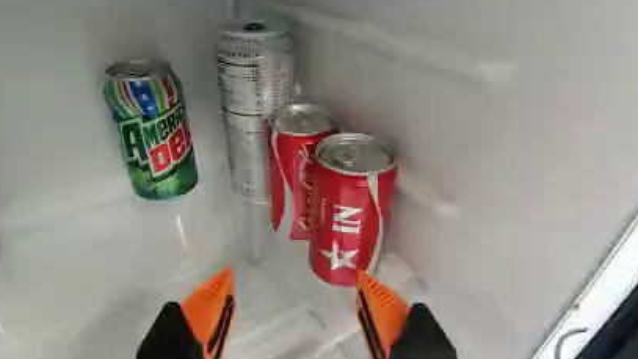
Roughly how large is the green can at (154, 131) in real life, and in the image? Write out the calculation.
True size ≈ 12.8 cm
Edge pixels: (132, 59), (175, 197)
Size in pixels = √((175 - 132)² + (197 - 59)²) = 145 px
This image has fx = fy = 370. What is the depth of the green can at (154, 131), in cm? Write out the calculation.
Depth = focal length × true size / size in pixels = 370 × 12.8 / 145 = 32.7 cm
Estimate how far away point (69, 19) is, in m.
0.298
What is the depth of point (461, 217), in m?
0.238
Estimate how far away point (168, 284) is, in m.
0.462
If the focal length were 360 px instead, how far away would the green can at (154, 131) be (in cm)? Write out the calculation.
Depth = focal length × true size / size in pixels = 360 × 12.8 / 145 = 31.8 cm
